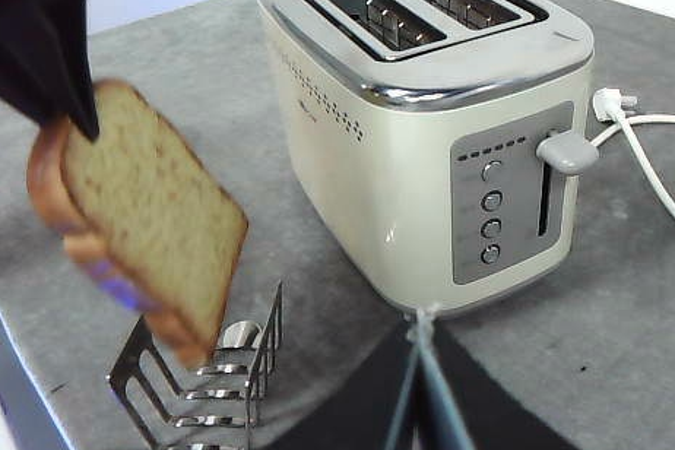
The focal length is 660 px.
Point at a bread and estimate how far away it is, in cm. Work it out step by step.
Pixel: (138, 211)
Edge pixels: (53, 123), (225, 295)
Span in pixels = √((225 − 53)² + (295 − 123)²) = 243 px
Physical span ≈ 12.4 cm
Depth = focal length × physical span ÷ span in pixels = 660 × 12.4 ÷ 243 = 33.7 cm
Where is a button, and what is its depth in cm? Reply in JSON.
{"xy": [493, 227], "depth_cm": 39.5}
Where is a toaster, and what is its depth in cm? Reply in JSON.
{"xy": [430, 81], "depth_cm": 33.9}
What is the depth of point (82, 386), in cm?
41.8
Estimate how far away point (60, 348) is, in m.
0.443
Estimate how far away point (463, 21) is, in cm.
44.5
